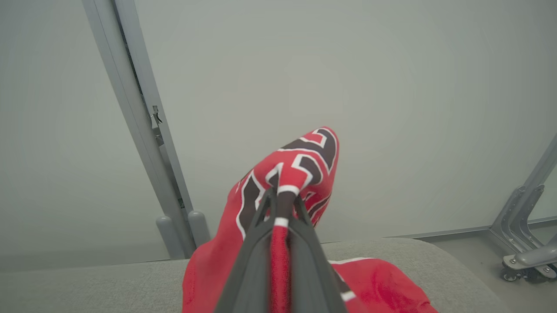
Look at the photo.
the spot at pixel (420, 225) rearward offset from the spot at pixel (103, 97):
7.3 in
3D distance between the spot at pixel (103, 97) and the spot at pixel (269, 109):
12.3 in
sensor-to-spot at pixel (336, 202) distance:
21.3 in
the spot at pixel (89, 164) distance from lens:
17.9 in
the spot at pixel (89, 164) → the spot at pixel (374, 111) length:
24.1 in
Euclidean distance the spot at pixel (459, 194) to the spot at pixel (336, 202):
12.4 in
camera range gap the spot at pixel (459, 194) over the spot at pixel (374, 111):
4.0 in
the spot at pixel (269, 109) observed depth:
16.8 in
